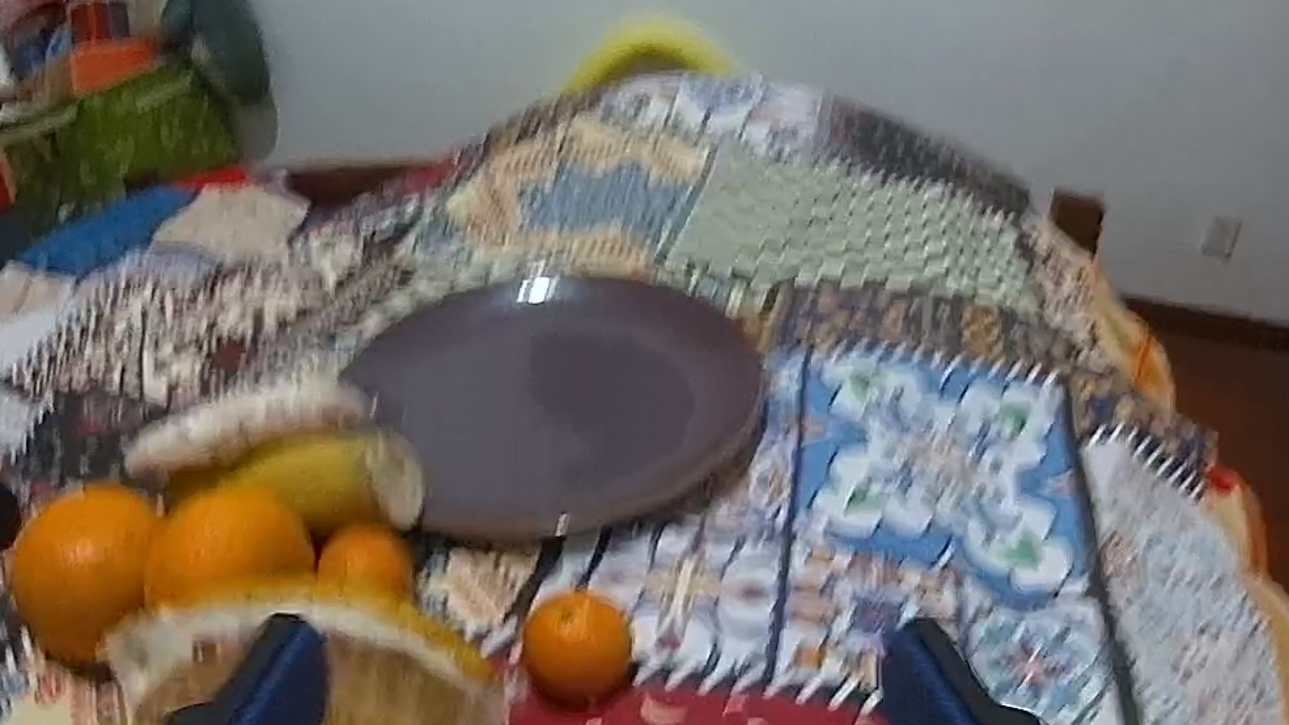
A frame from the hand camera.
Can you confirm whether the small orange @ (576, 644) is narrower than 5.9 centimeters?
a) Yes
b) No

a)

Tell me whether the small orange @ (576, 644) has to head closer to the camera or farther from the camera to reach the plate @ (569, 407).
a) farther
b) closer

a)

Tell me if the small orange @ (576, 644) is up or down from the plate @ (569, 407) in this photo.
a) up
b) down

b)

